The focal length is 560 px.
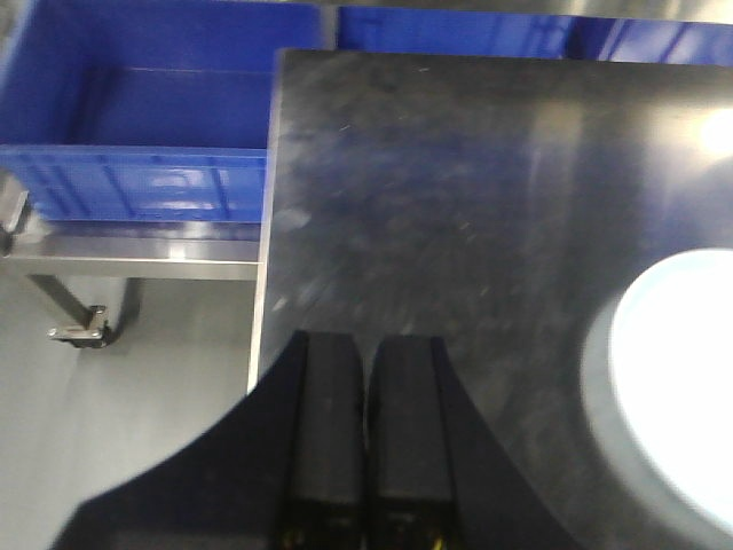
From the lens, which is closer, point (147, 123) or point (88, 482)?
point (147, 123)

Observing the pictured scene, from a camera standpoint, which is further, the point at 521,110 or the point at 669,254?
the point at 521,110

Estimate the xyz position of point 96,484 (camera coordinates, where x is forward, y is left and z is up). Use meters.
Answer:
(1.060, 0.474, -0.441)

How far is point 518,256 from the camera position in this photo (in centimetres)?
39.3

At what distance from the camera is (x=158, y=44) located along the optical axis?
97.2 centimetres

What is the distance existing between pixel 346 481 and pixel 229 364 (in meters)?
1.167

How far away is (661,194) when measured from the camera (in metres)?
0.421

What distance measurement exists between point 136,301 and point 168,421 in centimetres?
28.3

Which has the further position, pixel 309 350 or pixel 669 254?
pixel 669 254

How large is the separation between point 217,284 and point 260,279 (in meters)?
0.949

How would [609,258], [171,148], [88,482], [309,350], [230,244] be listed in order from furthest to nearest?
[88,482]
[230,244]
[171,148]
[609,258]
[309,350]

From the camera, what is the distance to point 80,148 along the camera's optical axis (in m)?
0.716

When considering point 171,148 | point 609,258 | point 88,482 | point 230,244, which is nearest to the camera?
point 609,258

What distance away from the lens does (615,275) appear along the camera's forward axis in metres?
0.389

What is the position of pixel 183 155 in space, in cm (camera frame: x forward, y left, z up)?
(72.1, 21.4, 11.4)

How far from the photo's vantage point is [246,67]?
3.324ft

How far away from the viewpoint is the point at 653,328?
0.350 meters

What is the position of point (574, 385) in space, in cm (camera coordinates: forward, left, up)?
(34.8, -13.4, -8.5)

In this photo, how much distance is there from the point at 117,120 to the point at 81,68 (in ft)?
0.366

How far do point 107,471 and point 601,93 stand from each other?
3.457 feet

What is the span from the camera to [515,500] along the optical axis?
0.240 ft

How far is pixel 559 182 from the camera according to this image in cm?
42.7

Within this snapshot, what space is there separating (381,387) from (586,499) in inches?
10.71
